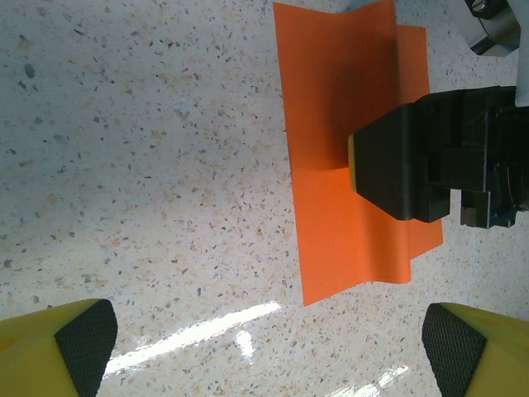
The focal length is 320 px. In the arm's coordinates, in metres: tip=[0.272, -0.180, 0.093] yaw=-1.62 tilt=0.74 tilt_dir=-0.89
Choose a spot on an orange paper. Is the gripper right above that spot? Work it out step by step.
Orange paper: pixel (348, 74)
Spot straight below the gripper: (177, 264)
Gap right in the image ≈ 0.119 m
Gap up in the image ≈ 0.121 m
Image right, in the arm's axes = (cos(yaw), sin(yaw)) = (cos(-1.62), sin(-1.62)) = (-0.049, -0.999)
Image up, in the arm's axes = (-sin(yaw), cos(yaw)) = (0.999, -0.049)
Move = gap right * image right + gap up * image up = 0.119 * (-0.049, -0.999) + 0.121 * (0.999, -0.049) = (0.115, -0.125) m
New position = tip + move = (0.272, -0.180) + (0.115, -0.125) = (0.387, -0.305) m
Length of the move = sqrt(0.115^2 + (-0.125)^2) = 0.170 m
Lined up (within 0.02 m)? 0.170 >= 0.02, so no
